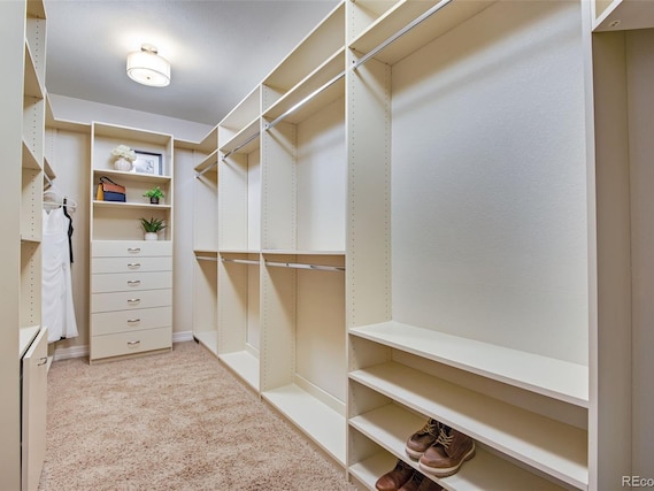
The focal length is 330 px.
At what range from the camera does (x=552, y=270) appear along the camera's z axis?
1066mm

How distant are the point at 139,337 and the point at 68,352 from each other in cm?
73

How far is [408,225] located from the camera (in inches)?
61.3

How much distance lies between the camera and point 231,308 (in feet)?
10.3

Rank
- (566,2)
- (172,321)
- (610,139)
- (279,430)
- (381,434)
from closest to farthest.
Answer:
(610,139) < (566,2) < (381,434) < (279,430) < (172,321)

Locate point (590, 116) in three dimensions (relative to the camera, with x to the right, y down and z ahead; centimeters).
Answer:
(62, -30, 77)

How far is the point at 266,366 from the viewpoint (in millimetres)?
2278

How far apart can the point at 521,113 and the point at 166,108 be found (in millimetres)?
3497

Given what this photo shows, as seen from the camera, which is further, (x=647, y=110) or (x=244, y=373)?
(x=244, y=373)

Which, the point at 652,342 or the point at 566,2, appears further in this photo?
the point at 566,2

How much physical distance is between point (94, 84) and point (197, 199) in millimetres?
1376

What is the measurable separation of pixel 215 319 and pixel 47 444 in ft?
6.94

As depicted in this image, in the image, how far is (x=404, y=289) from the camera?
62.3 inches

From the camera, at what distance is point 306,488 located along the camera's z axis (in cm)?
144

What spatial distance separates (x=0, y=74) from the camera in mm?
1174

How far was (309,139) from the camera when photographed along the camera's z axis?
7.53 feet

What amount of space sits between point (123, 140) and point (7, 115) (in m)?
2.52

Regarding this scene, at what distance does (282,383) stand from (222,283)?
3.83 ft

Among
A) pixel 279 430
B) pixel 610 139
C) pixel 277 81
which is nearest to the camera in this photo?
pixel 610 139

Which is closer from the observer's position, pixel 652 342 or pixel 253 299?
pixel 652 342

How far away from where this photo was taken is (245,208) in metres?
3.21

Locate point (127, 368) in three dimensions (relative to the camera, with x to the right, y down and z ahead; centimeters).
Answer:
(-176, 108, 290)

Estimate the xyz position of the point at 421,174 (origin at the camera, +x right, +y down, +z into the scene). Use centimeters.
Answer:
(43, -33, 150)
